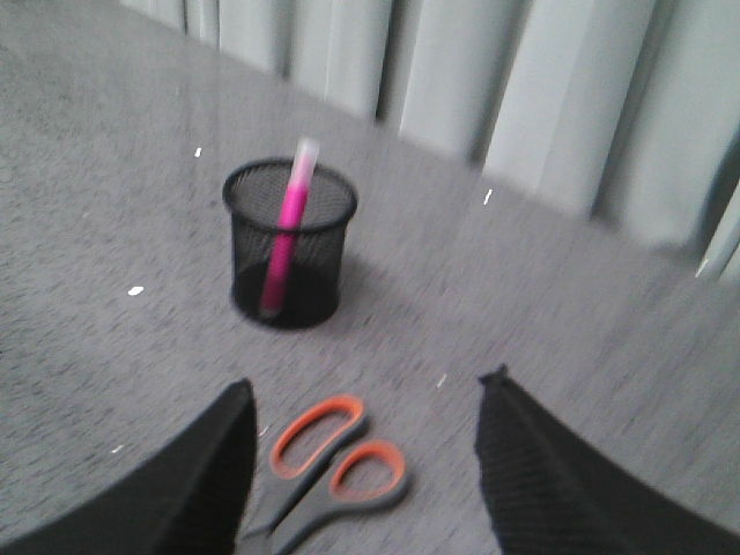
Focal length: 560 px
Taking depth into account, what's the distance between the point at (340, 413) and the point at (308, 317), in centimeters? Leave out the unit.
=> 7.9
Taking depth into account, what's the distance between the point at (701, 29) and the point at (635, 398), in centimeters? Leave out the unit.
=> 34.7
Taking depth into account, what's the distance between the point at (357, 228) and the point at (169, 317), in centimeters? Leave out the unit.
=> 19.3
